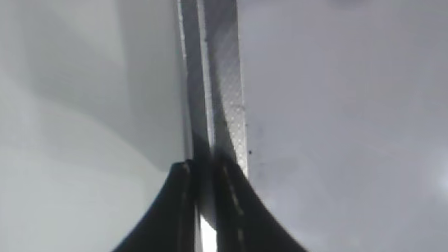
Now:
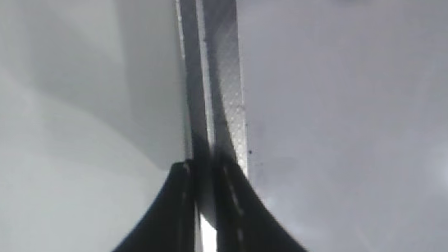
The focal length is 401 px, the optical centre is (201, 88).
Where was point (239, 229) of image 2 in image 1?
on the gripper
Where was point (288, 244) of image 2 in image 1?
on the gripper
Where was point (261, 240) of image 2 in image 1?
on the gripper
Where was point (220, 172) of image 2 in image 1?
on the gripper
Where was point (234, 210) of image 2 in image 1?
on the gripper
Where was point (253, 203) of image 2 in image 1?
on the gripper
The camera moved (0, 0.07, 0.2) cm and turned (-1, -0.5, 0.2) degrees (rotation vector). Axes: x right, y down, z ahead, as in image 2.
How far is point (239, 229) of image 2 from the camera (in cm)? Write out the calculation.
Same point in image 1: it moves with the camera, so can't triangulate
Estimated depth: about 8.2 cm
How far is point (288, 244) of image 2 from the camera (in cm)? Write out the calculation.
Same point in image 1: it moves with the camera, so can't triangulate
Estimated depth: about 7.8 cm
